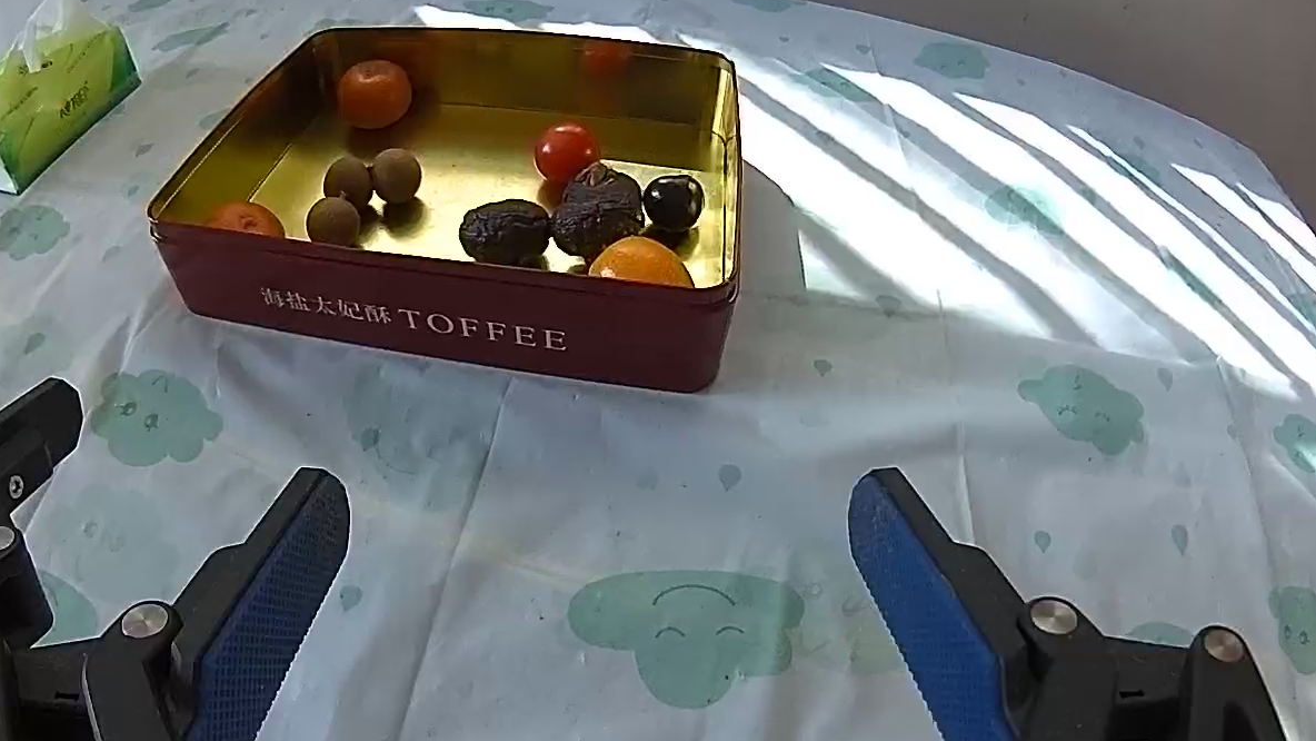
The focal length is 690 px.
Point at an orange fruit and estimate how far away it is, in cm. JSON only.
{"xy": [637, 257], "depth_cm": 24.7}
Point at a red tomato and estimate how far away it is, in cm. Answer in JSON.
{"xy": [569, 146], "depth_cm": 31.2}
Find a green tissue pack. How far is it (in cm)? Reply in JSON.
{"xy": [69, 71], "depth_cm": 34.1}
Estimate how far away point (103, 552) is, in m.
0.183
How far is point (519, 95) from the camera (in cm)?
36.9
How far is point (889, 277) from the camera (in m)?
0.292
